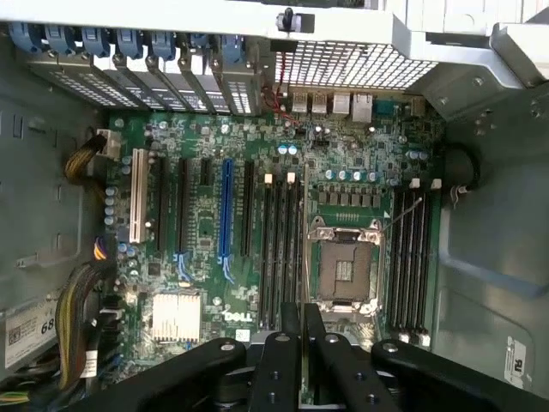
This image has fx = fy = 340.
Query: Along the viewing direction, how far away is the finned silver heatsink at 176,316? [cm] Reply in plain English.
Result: 32.3 cm, roughly.
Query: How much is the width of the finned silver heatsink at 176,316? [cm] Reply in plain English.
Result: Just about 4.6 cm.
